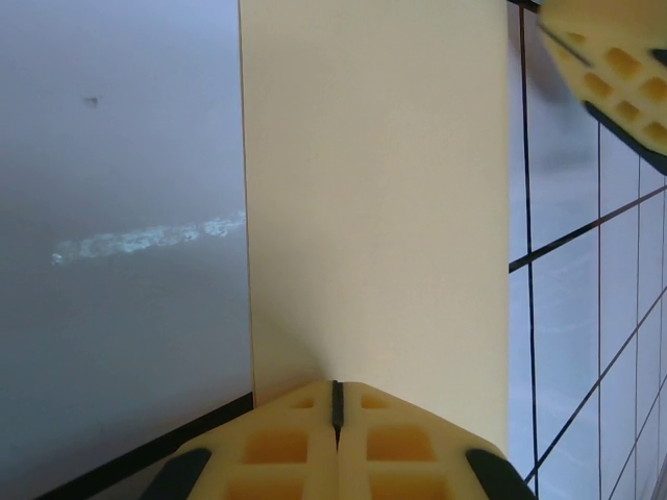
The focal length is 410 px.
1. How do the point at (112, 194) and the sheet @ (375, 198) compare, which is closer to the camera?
the point at (112, 194)
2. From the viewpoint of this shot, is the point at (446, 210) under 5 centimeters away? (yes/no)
no
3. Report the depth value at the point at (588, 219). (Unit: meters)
0.223 meters
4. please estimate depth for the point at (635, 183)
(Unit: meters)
0.291 meters
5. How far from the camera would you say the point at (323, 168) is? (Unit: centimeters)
9.3 centimeters
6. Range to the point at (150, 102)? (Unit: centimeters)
6.7 centimeters
